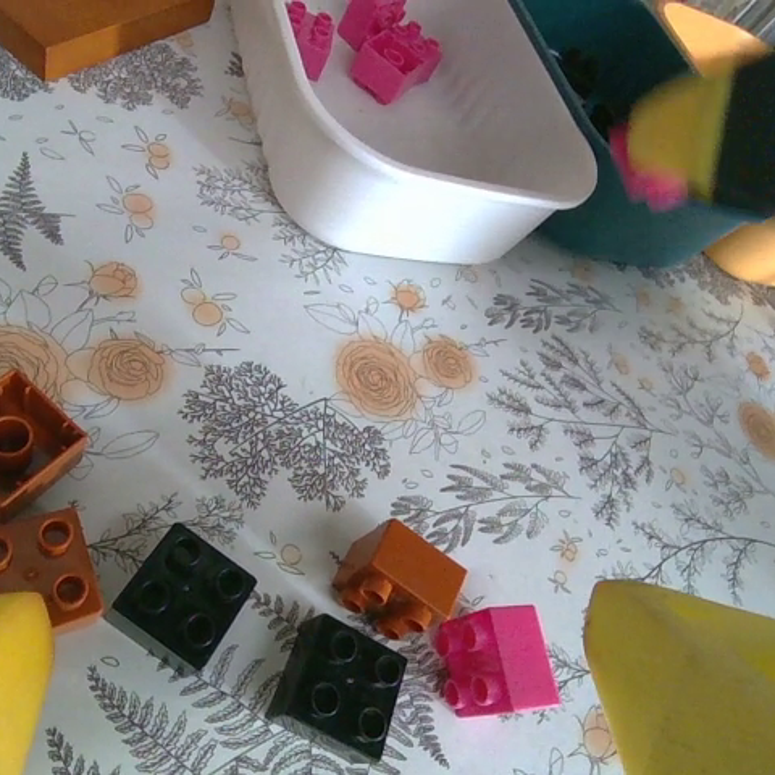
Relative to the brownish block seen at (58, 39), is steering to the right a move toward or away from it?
away from

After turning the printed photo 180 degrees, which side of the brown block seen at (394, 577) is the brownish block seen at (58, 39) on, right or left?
right

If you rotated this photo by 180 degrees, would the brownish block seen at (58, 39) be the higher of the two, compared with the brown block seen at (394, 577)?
no

